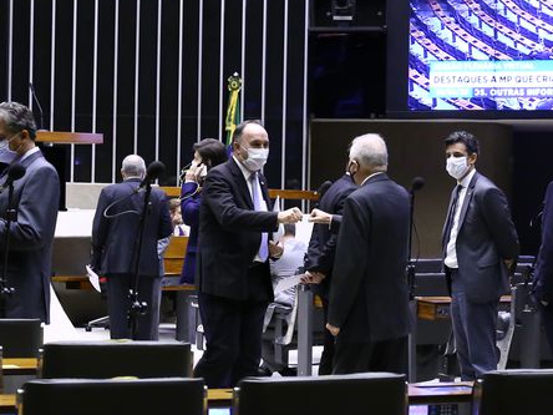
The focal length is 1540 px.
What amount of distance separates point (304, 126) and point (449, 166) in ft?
35.8

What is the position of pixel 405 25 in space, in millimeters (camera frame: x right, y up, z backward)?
(1458, 2065, -17739)

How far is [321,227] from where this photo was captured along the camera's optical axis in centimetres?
776

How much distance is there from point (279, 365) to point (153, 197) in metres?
1.58

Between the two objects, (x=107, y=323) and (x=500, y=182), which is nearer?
(x=107, y=323)

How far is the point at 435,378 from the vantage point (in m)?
9.52

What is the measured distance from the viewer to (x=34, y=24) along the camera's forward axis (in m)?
17.7

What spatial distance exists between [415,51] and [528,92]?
4.65 ft

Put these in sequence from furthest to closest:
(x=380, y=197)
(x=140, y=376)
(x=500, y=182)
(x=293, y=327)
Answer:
(x=500, y=182)
(x=293, y=327)
(x=380, y=197)
(x=140, y=376)

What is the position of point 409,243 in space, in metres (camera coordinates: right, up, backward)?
(0.55, -0.15, -6.48)

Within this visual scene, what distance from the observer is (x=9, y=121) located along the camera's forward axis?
20.5 ft

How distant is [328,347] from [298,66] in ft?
40.8

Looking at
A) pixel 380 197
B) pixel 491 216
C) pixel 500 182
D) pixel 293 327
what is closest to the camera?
pixel 380 197

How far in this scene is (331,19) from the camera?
61.4ft

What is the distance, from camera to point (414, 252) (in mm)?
10648

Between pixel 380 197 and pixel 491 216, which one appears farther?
pixel 491 216

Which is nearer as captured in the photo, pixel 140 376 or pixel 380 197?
pixel 140 376

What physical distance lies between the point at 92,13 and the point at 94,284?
737 centimetres

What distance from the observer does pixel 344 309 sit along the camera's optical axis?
232 inches

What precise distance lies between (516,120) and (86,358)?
13.3 metres

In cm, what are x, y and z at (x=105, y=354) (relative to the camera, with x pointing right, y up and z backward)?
(-50, -43, -448)

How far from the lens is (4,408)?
381 cm

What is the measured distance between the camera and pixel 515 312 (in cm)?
896
